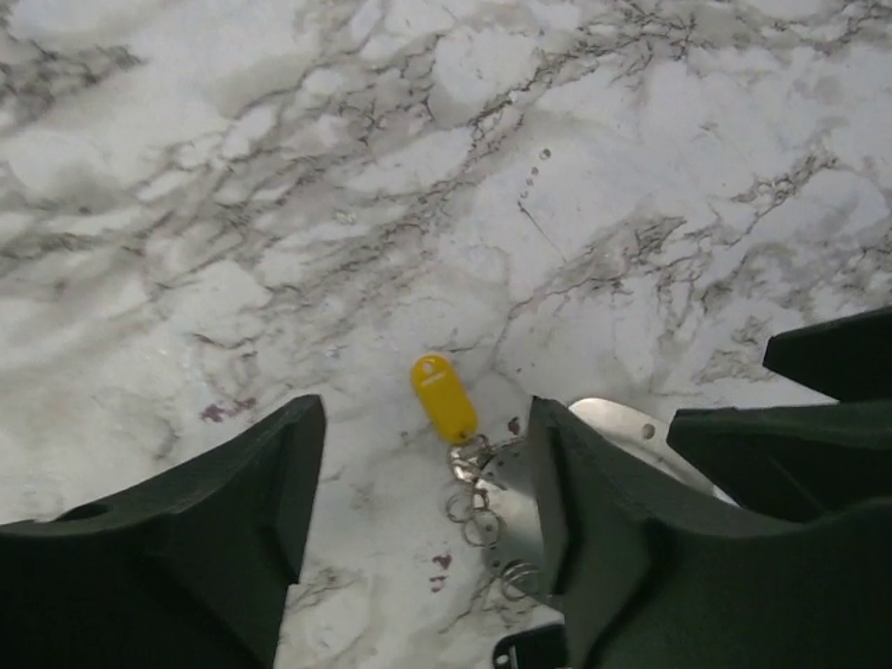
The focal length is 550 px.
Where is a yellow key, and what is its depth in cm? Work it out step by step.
Position in the image: (441, 393)
Edges: (422, 357), (465, 439)
Apparent span = √((465 - 422)² + (439 - 357)²) = 93 px
Physical span ≈ 4.9 cm
Distance = focal length × physical span / apparent span = 550 × 4.9 / 93 = 29.0 cm
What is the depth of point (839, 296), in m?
0.373
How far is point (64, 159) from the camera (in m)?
0.244
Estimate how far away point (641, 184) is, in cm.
33.2
